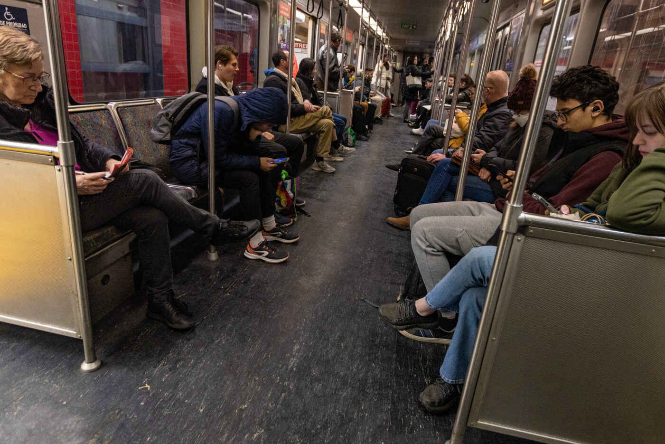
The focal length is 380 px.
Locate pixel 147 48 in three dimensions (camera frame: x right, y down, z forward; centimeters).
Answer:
(-198, -187, 403)

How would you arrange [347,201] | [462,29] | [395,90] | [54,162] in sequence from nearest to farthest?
[54,162], [347,201], [462,29], [395,90]

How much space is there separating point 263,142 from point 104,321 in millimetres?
1796

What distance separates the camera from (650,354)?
4.06 feet

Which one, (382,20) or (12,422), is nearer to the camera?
(12,422)

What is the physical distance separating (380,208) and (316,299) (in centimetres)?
206

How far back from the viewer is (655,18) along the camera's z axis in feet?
9.69

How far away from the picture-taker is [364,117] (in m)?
9.56

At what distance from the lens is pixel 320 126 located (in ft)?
18.3

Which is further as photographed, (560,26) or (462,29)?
(462,29)

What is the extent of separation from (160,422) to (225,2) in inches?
218

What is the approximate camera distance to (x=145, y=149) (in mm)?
3162

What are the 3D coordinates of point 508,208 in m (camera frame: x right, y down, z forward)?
(0.54, -0.05, 1.16)

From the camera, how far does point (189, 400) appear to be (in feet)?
5.60

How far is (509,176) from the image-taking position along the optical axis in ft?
8.48

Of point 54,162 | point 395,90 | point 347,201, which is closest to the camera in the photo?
point 54,162

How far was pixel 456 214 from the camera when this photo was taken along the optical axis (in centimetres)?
244

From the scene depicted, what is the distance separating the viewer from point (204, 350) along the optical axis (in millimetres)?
2001

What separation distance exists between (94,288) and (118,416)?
2.36 ft

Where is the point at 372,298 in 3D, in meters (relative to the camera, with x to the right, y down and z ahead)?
(0.27, 0.51, 2.60)

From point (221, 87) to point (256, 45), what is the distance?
3.46 m

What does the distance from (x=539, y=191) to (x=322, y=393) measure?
1.54 meters
